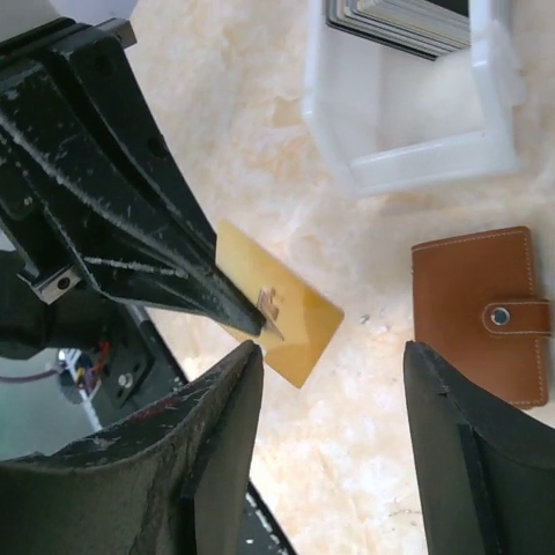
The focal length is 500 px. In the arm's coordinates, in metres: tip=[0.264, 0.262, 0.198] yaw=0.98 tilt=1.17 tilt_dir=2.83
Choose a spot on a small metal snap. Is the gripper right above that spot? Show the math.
Small metal snap: at (500, 315)
Going straight down, the gripper lands at: (498, 370)
Offset right in the picture ≈ 0.005 m
Offset up in the picture ≈ 0.030 m
Picture right, in the arm's axes = (cos(yaw), sin(yaw)) = (cos(0.98), sin(0.98)) = (0.557, 0.830)
Picture up, in the arm's axes = (-sin(yaw), cos(yaw)) = (-0.830, 0.557)
Move = offset right × picture right + offset up × picture up = 0.005 × (0.557, 0.830) + 0.030 × (-0.830, 0.557) = (-0.022, 0.021) m
New position = tip + move = (0.264, 0.262) + (-0.022, 0.021) = (0.242, 0.283) m
Length of the move = √((-0.022)² + 0.021²) = 0.030 m
Lined up (within 0.02 m)? 0.030 ≥ 0.02, so no
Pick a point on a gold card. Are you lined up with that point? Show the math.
Gold card: at (302, 315)
Going straight down, the gripper lands at: (498, 370)
Offset right in the picture ≈ -0.031 m
Offset up in the picture ≈ 0.016 m
Picture right, in the arm's axes = (cos(yaw), sin(yaw)) = (cos(0.98), sin(0.98)) = (0.557, 0.830)
Picture up, in the arm's axes = (-sin(yaw), cos(yaw)) = (-0.830, 0.557)
Move = offset right × picture right + offset up × picture up = -0.031 × (0.557, 0.830) + 0.016 × (-0.830, 0.557) = (-0.031, -0.017) m
New position = tip + move = (0.264, 0.262) + (-0.031, -0.017) = (0.233, 0.245) m
Length of the move = √((-0.031)² + (-0.017)²) = 0.035 m
Lined up (within 0.02 m)? 0.035 ≥ 0.02, so no
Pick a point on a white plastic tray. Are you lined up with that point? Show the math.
White plastic tray: at (407, 115)
Going straight down, the gripper lands at: (498, 370)
Offset right in the picture ≈ -0.058 m
Offset up in the picture ≈ 0.185 m
Picture right, in the arm's axes = (cos(yaw), sin(yaw)) = (cos(0.98), sin(0.98)) = (0.557, 0.830)
Picture up, in the arm's axes = (-sin(yaw), cos(yaw)) = (-0.830, 0.557)
Move = offset right × picture right + offset up × picture up = -0.058 × (0.557, 0.830) + 0.185 × (-0.830, 0.557) = (-0.186, 0.055) m
New position = tip + move = (0.264, 0.262) + (-0.186, 0.055) = (0.078, 0.317) m
Length of the move = √((-0.186)² + 0.055²) = 0.194 m
Lined up (within 0.02 m)? 0.194 ≥ 0.02, so no
